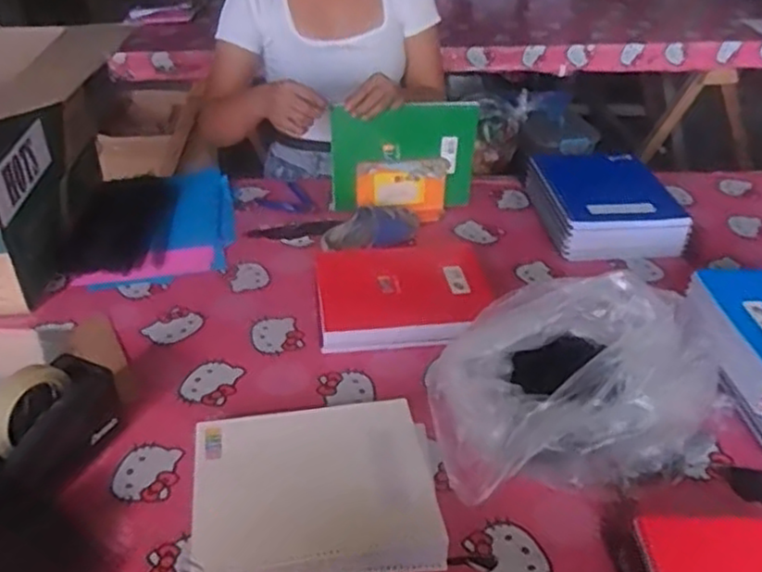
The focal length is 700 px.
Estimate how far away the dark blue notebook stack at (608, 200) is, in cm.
125.7
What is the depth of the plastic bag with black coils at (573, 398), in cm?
82.3
